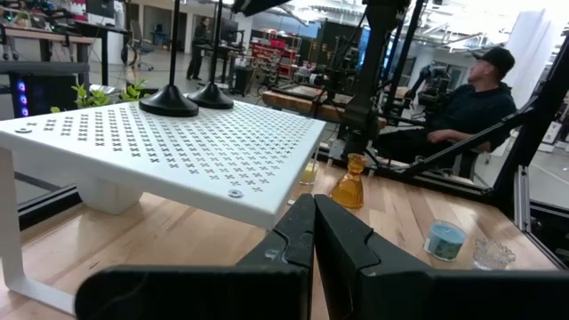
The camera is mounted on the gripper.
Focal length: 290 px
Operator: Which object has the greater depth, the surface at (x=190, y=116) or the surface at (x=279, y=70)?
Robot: the surface at (x=279, y=70)
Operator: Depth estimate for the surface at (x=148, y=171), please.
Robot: approx. 191 millimetres
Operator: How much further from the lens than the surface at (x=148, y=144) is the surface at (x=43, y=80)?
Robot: approx. 2218 millimetres
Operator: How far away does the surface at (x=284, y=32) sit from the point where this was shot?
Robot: approx. 3655 millimetres
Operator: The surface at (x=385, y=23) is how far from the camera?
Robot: approx. 612 millimetres
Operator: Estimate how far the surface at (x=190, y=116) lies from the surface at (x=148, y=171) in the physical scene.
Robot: approx. 161 millimetres
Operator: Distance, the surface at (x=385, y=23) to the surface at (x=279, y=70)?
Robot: approx. 3221 millimetres
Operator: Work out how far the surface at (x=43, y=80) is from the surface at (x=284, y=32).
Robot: approx. 2571 millimetres
